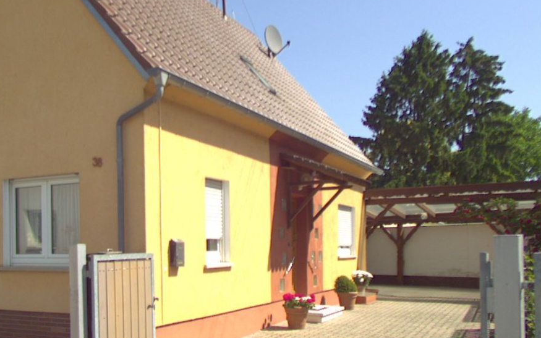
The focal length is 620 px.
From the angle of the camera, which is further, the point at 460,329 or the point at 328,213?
the point at 328,213

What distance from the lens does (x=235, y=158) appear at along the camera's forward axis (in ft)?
32.9

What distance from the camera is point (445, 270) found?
21.6m

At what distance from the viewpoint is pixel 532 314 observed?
12.8ft

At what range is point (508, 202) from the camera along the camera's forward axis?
16.7 metres

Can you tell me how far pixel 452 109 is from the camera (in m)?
45.9

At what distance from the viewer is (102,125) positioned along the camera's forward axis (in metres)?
7.82

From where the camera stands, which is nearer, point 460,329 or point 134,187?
point 134,187

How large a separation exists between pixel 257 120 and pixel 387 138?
40.2 meters

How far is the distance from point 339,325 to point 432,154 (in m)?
41.0

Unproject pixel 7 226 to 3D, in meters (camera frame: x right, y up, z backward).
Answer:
(-3.79, -0.77, -8.46)

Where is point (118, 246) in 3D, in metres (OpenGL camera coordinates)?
(-1.90, -0.92, -7.54)

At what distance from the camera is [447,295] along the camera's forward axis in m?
20.3

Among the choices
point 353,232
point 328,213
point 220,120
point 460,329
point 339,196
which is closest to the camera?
point 220,120

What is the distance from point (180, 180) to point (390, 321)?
6.51 m

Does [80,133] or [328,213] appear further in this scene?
[328,213]

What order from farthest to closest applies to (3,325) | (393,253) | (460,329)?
(393,253)
(460,329)
(3,325)

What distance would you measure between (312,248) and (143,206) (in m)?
6.47

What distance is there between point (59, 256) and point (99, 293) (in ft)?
8.18

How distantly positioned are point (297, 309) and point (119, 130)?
192 inches

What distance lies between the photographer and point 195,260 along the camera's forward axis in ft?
27.8

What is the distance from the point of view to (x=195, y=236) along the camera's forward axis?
8489 mm

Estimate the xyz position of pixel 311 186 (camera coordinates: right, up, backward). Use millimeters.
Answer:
(743, -331, -11985)
